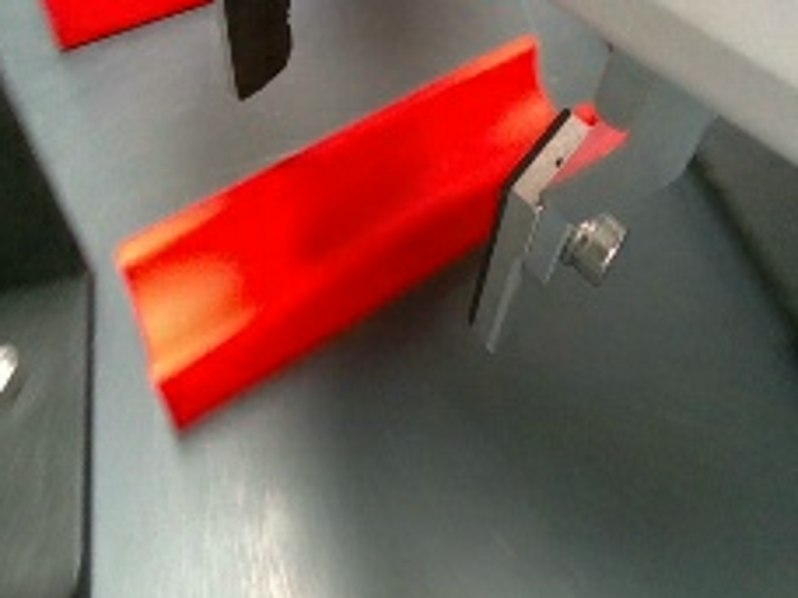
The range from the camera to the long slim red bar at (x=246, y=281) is 16.2 centimeters.
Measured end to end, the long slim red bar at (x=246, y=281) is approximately 15.0 centimeters.
